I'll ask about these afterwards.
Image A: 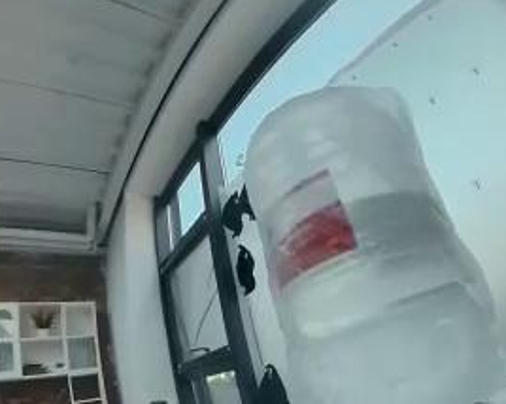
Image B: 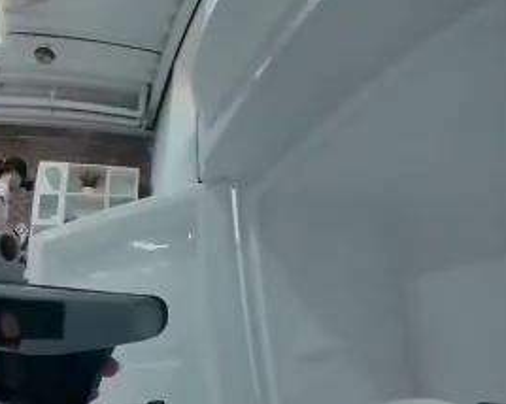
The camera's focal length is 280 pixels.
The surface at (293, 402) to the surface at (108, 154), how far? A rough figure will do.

3.8 meters

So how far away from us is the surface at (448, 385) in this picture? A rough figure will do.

0.2 meters

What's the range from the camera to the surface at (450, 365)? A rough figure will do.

0.2 meters

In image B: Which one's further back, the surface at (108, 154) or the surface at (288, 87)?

The surface at (108, 154)

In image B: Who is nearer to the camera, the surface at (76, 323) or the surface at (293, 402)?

The surface at (76, 323)

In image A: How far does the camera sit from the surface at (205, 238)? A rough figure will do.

1.9 meters

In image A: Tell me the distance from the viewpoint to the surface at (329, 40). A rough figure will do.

1.3 meters

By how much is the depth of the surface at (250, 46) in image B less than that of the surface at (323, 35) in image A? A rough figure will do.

1.2 meters

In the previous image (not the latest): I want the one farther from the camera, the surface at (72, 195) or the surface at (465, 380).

The surface at (72, 195)

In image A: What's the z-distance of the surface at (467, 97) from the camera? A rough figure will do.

0.7 meters

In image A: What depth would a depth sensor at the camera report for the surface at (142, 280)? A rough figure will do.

2.3 meters

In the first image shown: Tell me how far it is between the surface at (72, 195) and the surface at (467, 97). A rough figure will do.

3.3 meters

